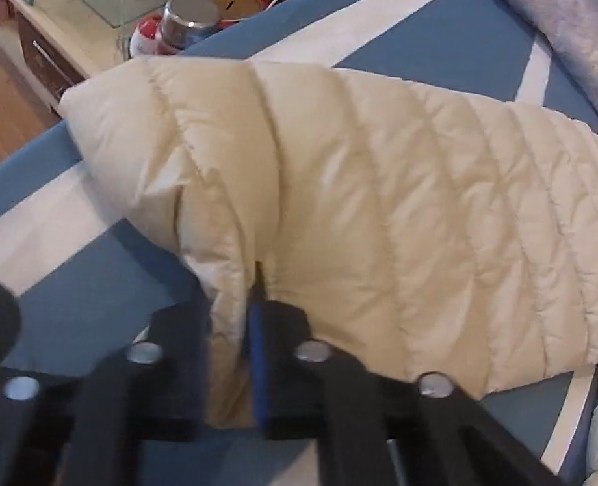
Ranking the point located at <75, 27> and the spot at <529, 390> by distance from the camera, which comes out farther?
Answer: point located at <75, 27>
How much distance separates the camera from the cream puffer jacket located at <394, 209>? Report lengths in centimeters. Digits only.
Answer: 15.5
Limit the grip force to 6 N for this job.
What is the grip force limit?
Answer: 6 N
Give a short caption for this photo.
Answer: A robot gripper handles a garment on a bed.
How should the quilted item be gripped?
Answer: Pinch the fabric gently and avoid pulling hard on the seams.
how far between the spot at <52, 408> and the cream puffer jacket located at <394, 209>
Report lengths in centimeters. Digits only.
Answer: 13.3
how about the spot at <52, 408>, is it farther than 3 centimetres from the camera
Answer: yes
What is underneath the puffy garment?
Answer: Blue and white striped fabric
